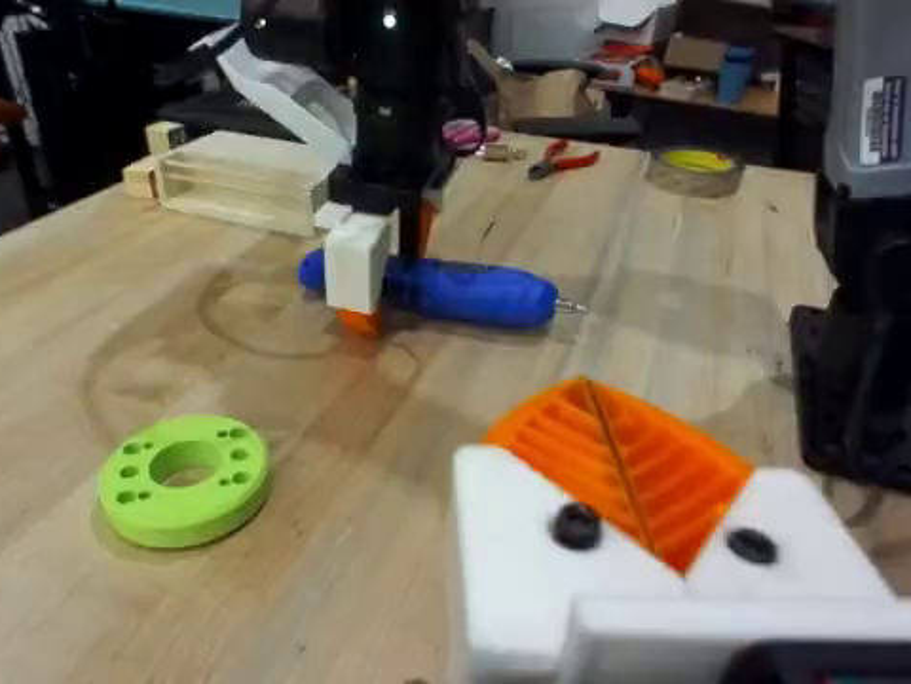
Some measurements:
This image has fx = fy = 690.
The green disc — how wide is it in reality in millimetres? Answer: 87
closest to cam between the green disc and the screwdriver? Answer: green disc
